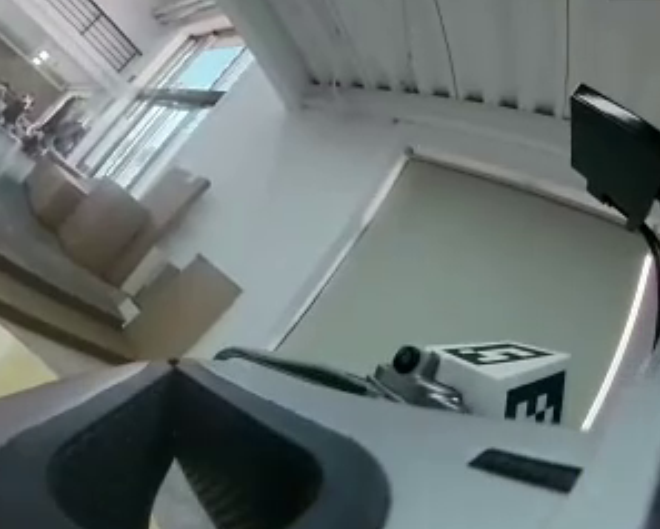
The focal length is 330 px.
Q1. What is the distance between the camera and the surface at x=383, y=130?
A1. 2633 millimeters

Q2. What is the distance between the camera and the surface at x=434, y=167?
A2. 2585 millimeters

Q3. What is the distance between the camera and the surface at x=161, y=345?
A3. 2274 millimeters

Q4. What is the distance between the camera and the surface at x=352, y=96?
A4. 2724 millimeters

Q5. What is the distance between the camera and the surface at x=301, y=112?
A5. 2950 millimeters

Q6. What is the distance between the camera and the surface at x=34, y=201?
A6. 2149 millimeters

